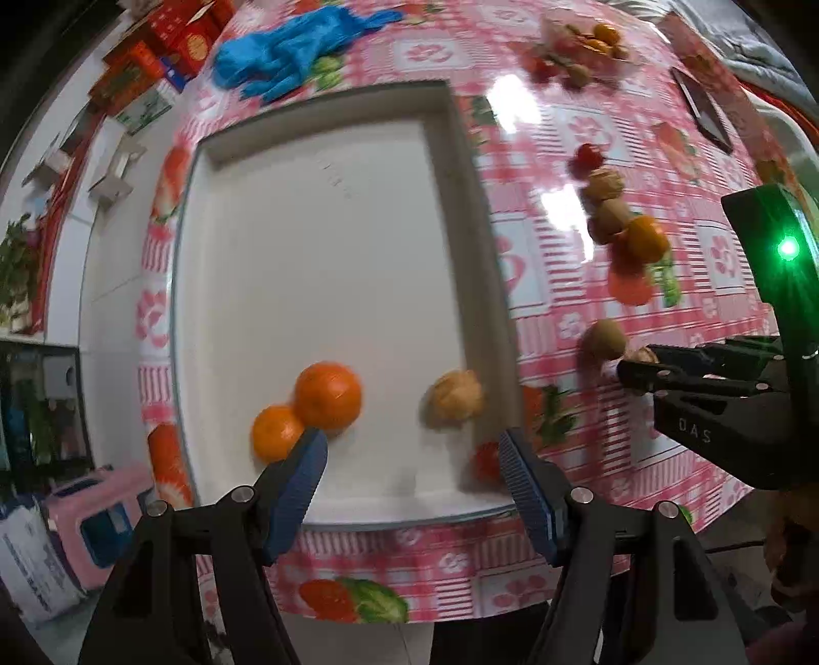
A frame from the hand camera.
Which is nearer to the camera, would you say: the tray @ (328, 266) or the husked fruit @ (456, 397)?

The husked fruit

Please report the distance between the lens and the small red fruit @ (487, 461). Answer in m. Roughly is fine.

0.17 metres

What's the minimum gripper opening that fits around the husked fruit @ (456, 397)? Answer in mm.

29 millimetres

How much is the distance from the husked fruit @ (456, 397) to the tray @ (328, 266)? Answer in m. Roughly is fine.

0.12 metres

